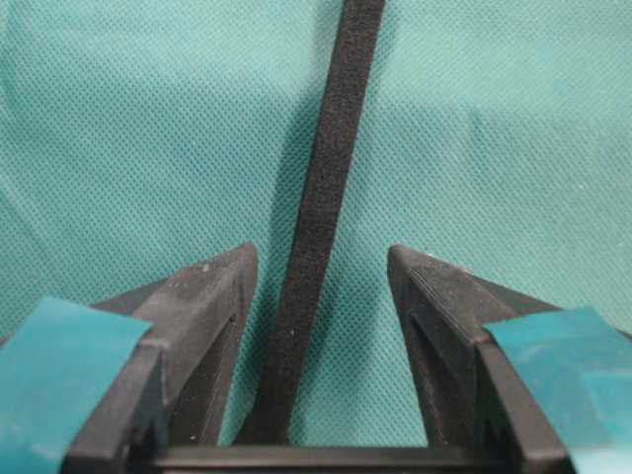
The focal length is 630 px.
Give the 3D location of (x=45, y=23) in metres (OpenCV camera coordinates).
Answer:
(-0.068, -0.055, 0.163)

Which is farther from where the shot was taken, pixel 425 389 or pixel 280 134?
pixel 280 134

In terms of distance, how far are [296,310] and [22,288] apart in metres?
0.07

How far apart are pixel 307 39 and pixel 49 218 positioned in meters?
0.08

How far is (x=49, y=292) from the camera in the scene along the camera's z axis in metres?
0.16

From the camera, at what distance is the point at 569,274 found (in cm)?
15.7

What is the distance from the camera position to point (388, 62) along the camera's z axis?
0.16 metres

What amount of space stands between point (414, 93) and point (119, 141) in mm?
76

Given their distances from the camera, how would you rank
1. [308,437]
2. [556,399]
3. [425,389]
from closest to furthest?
[556,399], [425,389], [308,437]

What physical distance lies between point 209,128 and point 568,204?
0.305ft

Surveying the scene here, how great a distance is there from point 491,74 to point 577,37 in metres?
0.02

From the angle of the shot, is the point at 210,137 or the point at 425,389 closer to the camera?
the point at 425,389

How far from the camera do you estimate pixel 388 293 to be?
6.31 inches

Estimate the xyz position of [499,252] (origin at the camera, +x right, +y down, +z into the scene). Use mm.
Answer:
(48, 5, 158)

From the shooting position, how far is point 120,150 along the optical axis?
161 millimetres

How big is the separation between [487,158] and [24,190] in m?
0.12

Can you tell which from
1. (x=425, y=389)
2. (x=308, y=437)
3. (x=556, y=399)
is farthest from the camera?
(x=308, y=437)

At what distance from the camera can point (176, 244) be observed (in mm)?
157

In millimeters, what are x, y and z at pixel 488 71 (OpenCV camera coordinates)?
(47, -42, 162)

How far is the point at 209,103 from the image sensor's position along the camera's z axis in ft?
0.53

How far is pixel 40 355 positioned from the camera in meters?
0.08

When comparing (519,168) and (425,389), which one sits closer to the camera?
(425,389)

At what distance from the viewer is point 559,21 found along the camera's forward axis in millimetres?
163
